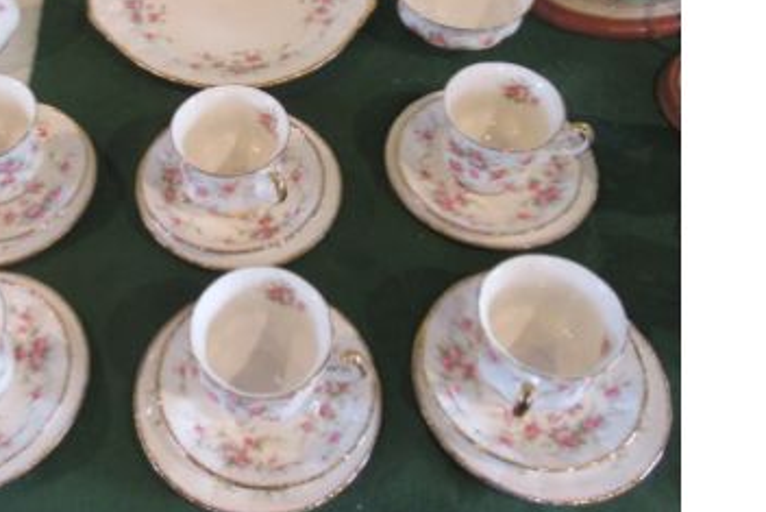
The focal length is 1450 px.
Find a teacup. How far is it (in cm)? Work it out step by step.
Position in the image: (262, 340)
Endpoints: (242, 269), (283, 417)
Span in pixels = √((283 − 242)² + (417 − 269)²) = 154 px
Real span ≈ 10.4 cm
Distance = focal length × real span / span in pixels = 1450 × 10.4 / 154 = 97.9 cm
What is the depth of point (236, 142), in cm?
108.9
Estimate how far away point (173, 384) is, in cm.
96.9
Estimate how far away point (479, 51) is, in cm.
118.0
